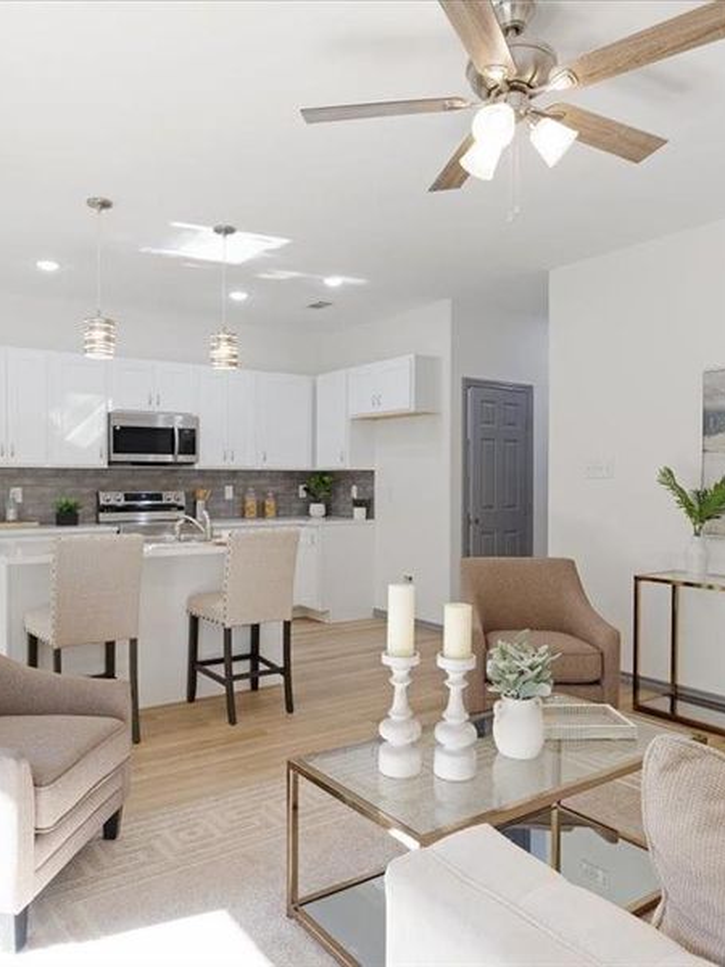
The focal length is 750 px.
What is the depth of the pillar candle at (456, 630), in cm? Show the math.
Edges: (458, 602), (457, 659)
Physical size ≈ 16.3 cm
Size in pixels = √((458 - 457)² + (659 - 602)²) = 57 px
Depth = focal length × physical size / size in pixels = 750 × 16.3 / 57 = 214.5 cm
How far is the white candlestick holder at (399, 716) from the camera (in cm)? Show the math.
Edges: (400, 656), (400, 779)
Physical size ≈ 35.6 cm
Size in pixels = 779 - 656 = 123 px
Depth = focal length × physical size / size in pixels = 750 × 35.6 / 123 = 217.1 cm
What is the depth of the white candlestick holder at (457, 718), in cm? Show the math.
Edges: (457, 658), (454, 782)
Physical size ≈ 35.7 cm
Size in pixels = √((457 - 454)² + (782 - 658)²) = 124 px
Depth = focal length × physical size / size in pixels = 750 × 35.7 / 124 = 215.9 cm
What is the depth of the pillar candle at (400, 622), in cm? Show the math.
Edges: (400, 581), (400, 657)
Physical size ≈ 21.5 cm
Size in pixels = 657 - 581 = 76 px
Depth = focal length × physical size / size in pixels = 750 × 21.5 / 76 = 212.2 cm
